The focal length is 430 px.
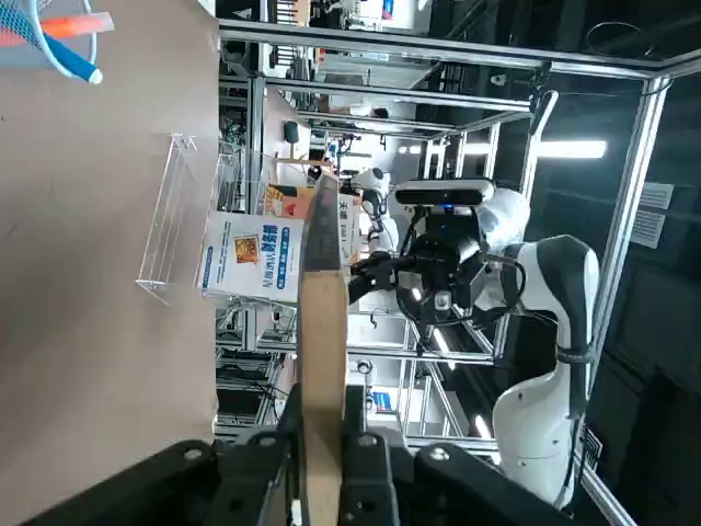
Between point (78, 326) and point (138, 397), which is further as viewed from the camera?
point (138, 397)

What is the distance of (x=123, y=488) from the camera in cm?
9.0

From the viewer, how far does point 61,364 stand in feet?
1.807

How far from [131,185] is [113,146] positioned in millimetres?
84

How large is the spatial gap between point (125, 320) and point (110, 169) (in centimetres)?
25.1

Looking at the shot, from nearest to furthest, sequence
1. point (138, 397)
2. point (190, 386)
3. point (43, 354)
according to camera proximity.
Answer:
1. point (43, 354)
2. point (138, 397)
3. point (190, 386)

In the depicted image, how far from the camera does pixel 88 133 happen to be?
1.869ft

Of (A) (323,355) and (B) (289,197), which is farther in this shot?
(B) (289,197)

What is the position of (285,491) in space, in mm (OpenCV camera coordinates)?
(-17, 58, 110)

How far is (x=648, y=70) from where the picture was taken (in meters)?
1.065

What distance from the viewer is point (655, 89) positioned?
42.47 inches

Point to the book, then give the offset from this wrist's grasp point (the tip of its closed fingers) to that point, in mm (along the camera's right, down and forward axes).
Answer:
(322, 329), offset (0, -34, -39)

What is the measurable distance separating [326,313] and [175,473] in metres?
0.052

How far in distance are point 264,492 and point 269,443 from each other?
23 mm

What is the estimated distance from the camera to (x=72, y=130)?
0.538 m

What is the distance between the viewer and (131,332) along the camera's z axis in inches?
29.31

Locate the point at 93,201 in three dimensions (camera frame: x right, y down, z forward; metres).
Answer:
(-0.366, -0.096, 0.596)

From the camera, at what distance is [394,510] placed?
7.7 centimetres
